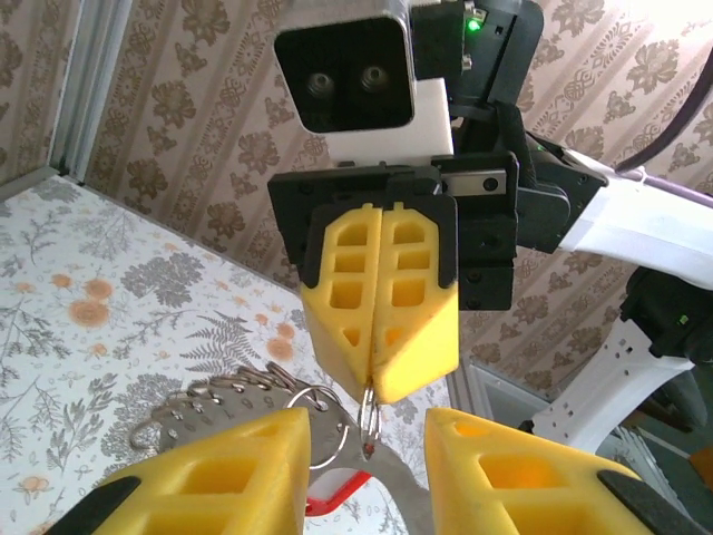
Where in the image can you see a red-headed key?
(340, 493)

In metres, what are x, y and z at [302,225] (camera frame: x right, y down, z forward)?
(-0.025, -0.018, 0.187)

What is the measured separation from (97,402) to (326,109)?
16.07 inches

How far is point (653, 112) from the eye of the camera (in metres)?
0.63

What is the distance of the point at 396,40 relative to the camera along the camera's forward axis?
13.1cm

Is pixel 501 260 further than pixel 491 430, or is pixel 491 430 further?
pixel 501 260

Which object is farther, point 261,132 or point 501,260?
point 261,132

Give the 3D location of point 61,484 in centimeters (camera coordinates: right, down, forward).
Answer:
(-24.7, 17.9, 35.6)

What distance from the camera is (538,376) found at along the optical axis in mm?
900

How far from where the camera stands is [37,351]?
426 millimetres

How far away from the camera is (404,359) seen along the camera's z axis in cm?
12.3

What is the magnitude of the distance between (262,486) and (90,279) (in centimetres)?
56.0

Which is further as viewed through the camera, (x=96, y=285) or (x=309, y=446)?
(x=96, y=285)

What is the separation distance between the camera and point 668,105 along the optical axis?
0.62m

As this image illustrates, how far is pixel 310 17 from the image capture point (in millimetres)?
130

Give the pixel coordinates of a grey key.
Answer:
(418, 496)

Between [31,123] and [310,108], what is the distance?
2.051 ft

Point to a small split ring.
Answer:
(371, 420)

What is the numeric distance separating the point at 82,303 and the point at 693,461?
12.027 ft

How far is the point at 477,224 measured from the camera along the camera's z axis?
0.588ft
